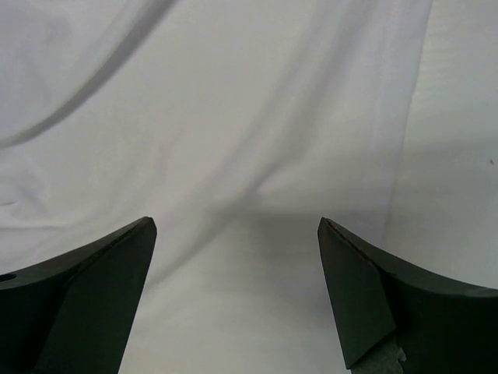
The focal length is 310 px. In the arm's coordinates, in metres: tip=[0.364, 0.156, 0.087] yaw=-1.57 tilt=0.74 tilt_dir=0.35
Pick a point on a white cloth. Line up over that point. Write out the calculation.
White cloth: pixel (251, 122)
Spot straight below the gripper: (272, 195)
Offset right in the image: about -0.015 m
Offset up in the image: about 0.051 m
Image right, in the arm's axes = (cos(yaw), sin(yaw)) = (cos(-1.57), sin(-1.57)) = (0.001, -1.000)
Image up, in the arm's axes = (-sin(yaw), cos(yaw)) = (1.000, 0.001)
Move = offset right * image right + offset up * image up = -0.015 * (0.001, -1.000) + 0.051 * (1.000, 0.001) = (0.051, 0.015) m
Goal = tip + move = (0.364, 0.156) + (0.051, 0.015) = (0.415, 0.171) m
Length of the move = sqrt(0.051^2 + 0.015^2) = 0.053 m
Lined up to begin with (within 0.02 m)? 0.053 >= 0.02, so no
